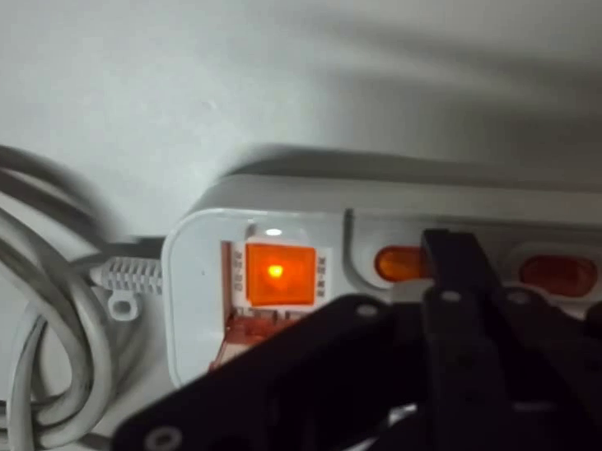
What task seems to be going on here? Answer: Operating a power strip's switches
What's the distance to the big square switch at column 281, row 274 from the camera position? Roughly is fine. Answer: 7 in
How far back from the lens is point column 514, row 133? Roughly is fine. Answer: 8 in
distance camera point column 296, row 99
Roughly is fine. Answer: 8 in
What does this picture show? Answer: A black gripper is over a white power strip with a glowing orange switch and a coiled pale cable, all on a light surface.
Range to the small orange switch at column 397, row 264? Roughly is fine. Answer: 7 in
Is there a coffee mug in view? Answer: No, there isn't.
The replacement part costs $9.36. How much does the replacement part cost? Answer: The replacement part costs $9.36.
